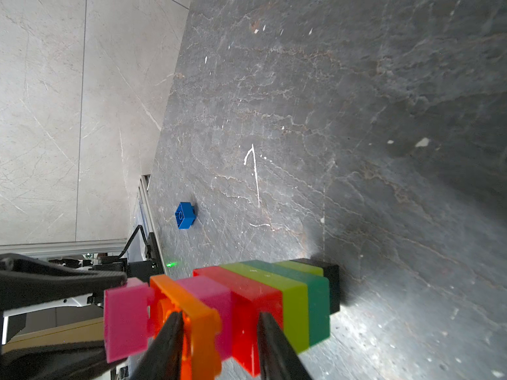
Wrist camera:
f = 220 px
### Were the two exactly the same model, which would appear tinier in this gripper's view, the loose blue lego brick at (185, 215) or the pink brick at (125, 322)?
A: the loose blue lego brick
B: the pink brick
A: the loose blue lego brick

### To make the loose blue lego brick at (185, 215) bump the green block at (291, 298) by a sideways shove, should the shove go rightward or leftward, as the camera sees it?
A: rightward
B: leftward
A: rightward

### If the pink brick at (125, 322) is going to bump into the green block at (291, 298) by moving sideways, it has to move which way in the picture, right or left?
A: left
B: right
B: right

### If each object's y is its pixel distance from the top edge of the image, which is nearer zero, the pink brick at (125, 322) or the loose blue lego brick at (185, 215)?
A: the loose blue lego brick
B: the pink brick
A: the loose blue lego brick

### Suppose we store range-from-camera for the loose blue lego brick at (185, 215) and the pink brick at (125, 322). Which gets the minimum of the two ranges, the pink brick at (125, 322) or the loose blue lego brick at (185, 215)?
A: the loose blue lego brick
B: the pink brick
B: the pink brick

